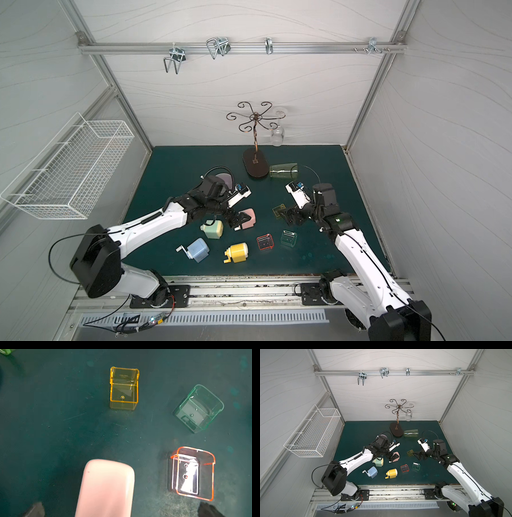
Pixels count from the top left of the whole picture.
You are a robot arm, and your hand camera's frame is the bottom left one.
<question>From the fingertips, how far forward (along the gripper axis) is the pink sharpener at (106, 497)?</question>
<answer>4.4 cm.</answer>
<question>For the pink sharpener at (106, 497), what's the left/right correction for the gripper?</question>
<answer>Left: 1.5 cm.</answer>
